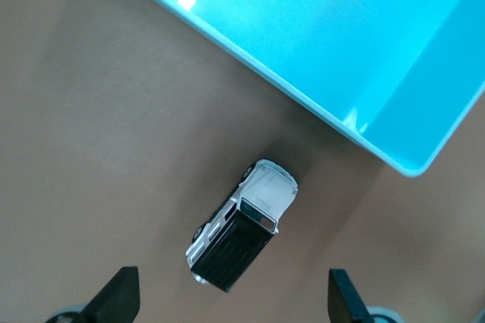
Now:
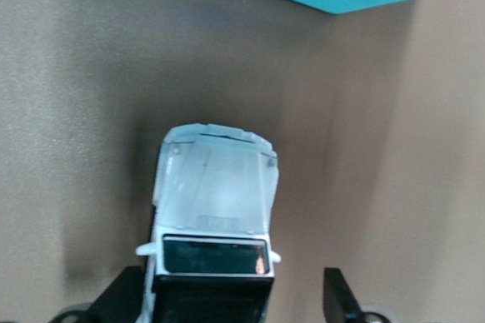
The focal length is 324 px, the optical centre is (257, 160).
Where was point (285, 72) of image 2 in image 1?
[316, 155]
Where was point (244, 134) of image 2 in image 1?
[289, 176]
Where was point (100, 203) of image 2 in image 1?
[216, 177]
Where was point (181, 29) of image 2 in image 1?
[280, 121]
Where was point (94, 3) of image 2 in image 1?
[252, 101]
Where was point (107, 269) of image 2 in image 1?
[204, 206]
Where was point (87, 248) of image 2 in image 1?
[201, 193]
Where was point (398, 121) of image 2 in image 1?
[363, 199]
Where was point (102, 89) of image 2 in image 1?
[239, 133]
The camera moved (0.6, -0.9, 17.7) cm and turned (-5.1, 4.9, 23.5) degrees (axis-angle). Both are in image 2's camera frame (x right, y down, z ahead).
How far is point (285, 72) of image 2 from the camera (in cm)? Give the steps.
In image 1: (316, 155)
Lens distortion: small
With the camera's turn undone = (316, 155) rotated by (5.1, -4.9, -23.5) degrees = (276, 110)
Shift in y = 110 - 72 = 38 px
Pixels from centre = 110 - 160 = -50 px
Depth = (focal length * move down - pixels from centre * move ahead) / shift = (324 * (-0.9) - (-50) * 17.7) / 38 = (-291.6 - (-885)) / 38 = 593.4 / 38 = 15.6 cm
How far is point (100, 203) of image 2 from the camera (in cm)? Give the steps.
In image 1: (216, 177)
Lens distortion: small
With the camera's turn undone = (216, 177) rotated by (5.1, -4.9, -23.5) degrees = (193, 170)
Shift in x = 193 - 100 = 93 px
Pixels from centre = 193 - 257 = -64 px
Depth = (focal length * move right - pixels from centre * move ahead) / shift = (324 * 0.6 - (-64) * 17.7) / 93 = (194.4 - (-1132.8)) / 93 = 1327.2 / 93 = 14.3 cm
